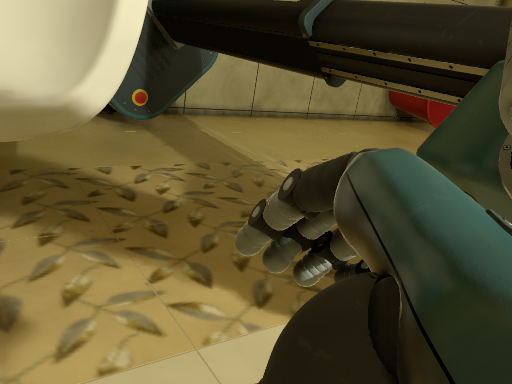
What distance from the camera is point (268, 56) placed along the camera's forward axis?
87.2cm

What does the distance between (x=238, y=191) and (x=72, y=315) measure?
50.6 centimetres

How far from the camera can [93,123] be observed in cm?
130.5

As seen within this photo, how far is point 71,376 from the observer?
0.411 m

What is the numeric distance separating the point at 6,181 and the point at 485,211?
2.847ft

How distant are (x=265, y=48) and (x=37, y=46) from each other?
1.300ft

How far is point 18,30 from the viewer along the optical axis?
67.9cm

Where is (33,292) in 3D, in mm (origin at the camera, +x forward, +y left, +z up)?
(519, 259, -117)

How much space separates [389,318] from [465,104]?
0.402 metres

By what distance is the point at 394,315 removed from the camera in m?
0.091

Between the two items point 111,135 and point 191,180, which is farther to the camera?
point 111,135

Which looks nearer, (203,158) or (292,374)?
(292,374)

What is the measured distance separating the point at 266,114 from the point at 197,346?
146.7 cm

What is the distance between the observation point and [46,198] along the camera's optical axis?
30.21 inches

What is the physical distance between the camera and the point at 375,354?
0.092m

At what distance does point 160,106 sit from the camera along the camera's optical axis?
4.359 ft

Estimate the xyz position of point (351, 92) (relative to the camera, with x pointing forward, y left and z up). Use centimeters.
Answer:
(207.9, -44.6, 46.5)

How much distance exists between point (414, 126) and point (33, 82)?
197.0 cm

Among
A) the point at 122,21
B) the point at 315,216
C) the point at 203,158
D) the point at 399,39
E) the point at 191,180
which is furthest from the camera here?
the point at 203,158

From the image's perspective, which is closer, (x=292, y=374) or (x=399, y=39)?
(x=292, y=374)

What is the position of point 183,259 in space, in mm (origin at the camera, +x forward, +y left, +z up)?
(644, 105, -98)

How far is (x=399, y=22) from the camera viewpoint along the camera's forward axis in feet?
1.881

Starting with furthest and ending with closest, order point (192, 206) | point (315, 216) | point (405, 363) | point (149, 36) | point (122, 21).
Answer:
point (149, 36) > point (192, 206) > point (122, 21) > point (315, 216) > point (405, 363)
